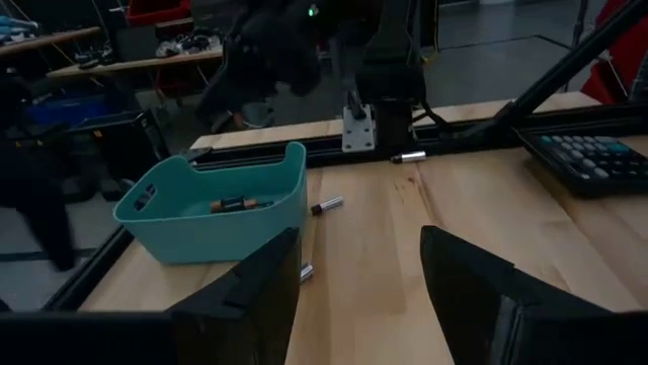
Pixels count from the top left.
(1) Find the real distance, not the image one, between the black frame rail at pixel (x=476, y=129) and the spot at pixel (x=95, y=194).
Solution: I get 2611 mm.
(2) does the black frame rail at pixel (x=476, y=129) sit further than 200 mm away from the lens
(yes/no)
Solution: yes
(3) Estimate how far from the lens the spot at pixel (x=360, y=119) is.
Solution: Somewhere near 584 mm.
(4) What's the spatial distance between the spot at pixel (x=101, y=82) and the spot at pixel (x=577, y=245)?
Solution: 3371 mm
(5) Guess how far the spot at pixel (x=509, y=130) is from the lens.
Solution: I'd estimate 452 mm.
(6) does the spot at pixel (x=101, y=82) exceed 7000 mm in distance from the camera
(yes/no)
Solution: no
